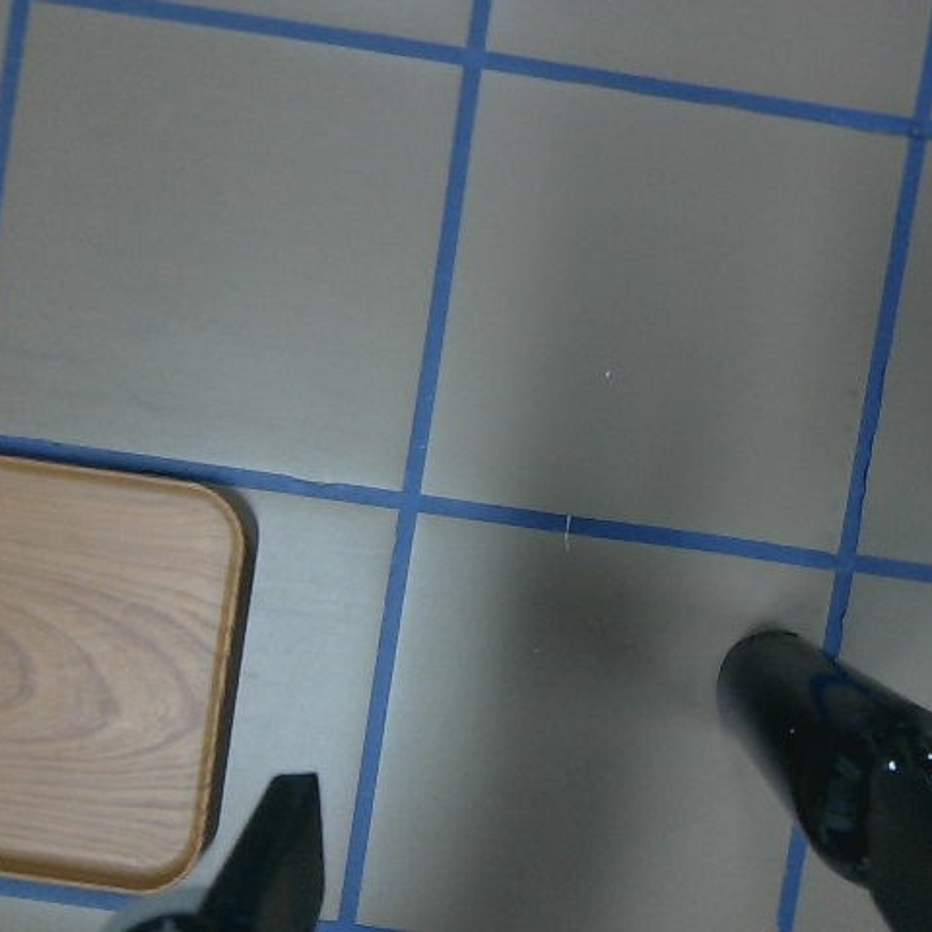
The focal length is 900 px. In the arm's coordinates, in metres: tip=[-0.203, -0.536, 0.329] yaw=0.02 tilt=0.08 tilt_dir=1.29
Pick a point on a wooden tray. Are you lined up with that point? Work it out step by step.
Wooden tray: pixel (68, 600)
Where the gripper would land: (528, 557)
Error right in the image ≈ -0.248 m
Error up in the image ≈ -0.021 m
Image right, in the arm's axes = (cos(yaw), sin(yaw)) = (cos(0.02), sin(0.02)) = (1.000, 0.020)
Image up, in the arm's axes = (-sin(yaw), cos(yaw)) = (-0.020, 1.000)
Move = error right · image right + error up · image up = -0.248 · (1.000, 0.020) + (-0.021) · (-0.020, 1.000) = (-0.248, -0.026) m
Target = tip + move = (-0.203, -0.536) + (-0.248, -0.026) = (-0.451, -0.562) m
Distance to move = √((-0.248)² + (-0.026)²) = 0.249 m
Lined up (within 0.02 m)? 0.249 ≥ 0.02, so no
